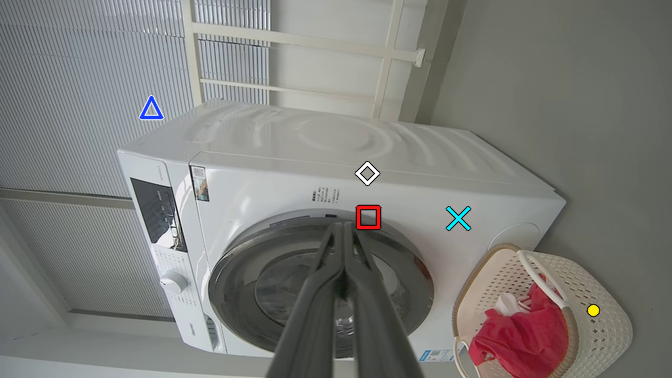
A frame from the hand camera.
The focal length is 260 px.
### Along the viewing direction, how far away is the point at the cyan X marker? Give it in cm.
about 47.6 cm

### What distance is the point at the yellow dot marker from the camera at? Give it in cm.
about 36.1 cm

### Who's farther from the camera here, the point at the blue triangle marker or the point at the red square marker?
the point at the blue triangle marker

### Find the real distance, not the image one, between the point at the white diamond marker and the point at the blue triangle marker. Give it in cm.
about 132.5 cm

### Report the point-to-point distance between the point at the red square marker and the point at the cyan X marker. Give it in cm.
about 16.9 cm

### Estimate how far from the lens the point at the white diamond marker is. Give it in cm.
about 46.7 cm

